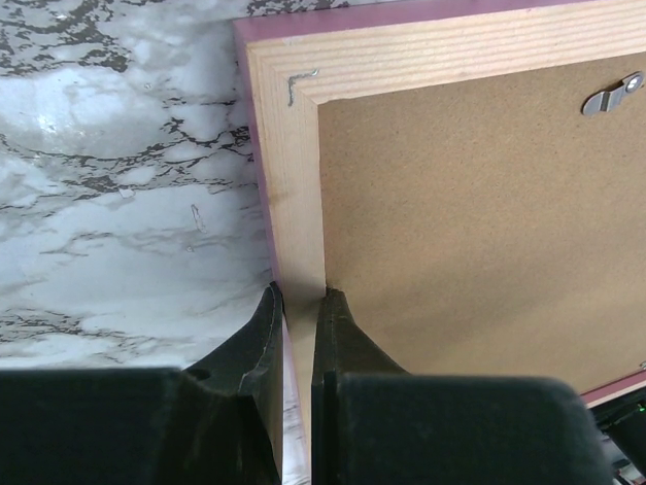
The z-distance from the camera to the surface at (536, 37) is 10 cm.
The camera is separated from the surface at (178, 160) by 11 cm.
The distance between the lens and the surface at (412, 50) is 9 cm.
